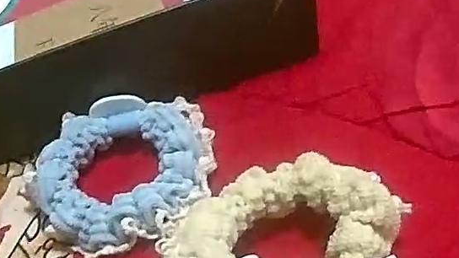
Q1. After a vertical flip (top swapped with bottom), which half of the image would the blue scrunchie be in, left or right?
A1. Left.

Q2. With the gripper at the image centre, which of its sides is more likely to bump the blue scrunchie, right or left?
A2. Left.

